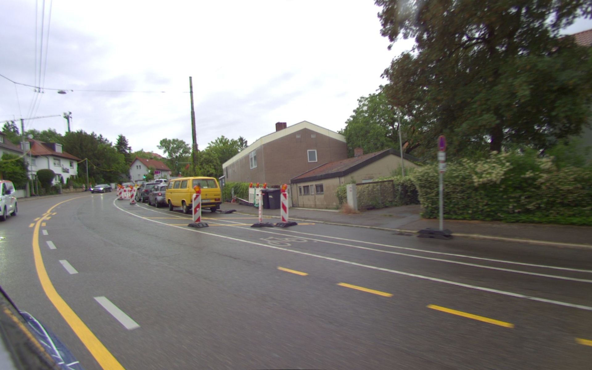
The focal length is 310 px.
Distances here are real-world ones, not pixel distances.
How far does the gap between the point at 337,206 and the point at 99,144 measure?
250 feet

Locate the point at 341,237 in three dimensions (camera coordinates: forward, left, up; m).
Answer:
(9.29, -1.52, -1.58)

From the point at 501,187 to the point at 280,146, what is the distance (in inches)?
1112

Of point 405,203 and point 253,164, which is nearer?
point 405,203

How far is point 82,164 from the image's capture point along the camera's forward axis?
2470 inches

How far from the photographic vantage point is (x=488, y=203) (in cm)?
937

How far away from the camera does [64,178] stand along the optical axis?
56.6m

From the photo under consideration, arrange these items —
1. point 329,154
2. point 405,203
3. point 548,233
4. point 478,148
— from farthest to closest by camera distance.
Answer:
1. point 329,154
2. point 405,203
3. point 478,148
4. point 548,233

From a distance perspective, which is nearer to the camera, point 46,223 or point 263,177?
point 46,223

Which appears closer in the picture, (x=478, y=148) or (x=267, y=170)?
(x=478, y=148)

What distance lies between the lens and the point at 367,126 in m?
40.7

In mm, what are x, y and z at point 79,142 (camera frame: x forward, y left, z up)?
(64838, 44756, 8493)

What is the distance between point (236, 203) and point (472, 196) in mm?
13988

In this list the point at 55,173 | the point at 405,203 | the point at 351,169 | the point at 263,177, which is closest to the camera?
the point at 405,203

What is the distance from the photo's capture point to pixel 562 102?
9282 mm

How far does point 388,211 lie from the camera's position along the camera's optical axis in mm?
14605

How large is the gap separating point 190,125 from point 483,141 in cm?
2156

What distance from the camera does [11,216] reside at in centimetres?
1675

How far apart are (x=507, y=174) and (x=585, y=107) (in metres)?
2.80

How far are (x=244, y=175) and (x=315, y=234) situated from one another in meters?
34.8

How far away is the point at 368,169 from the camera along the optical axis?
86.5 ft

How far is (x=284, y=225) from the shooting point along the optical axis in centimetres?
1086

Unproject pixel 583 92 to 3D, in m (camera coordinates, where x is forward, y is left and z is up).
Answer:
(8.88, -8.43, 2.55)
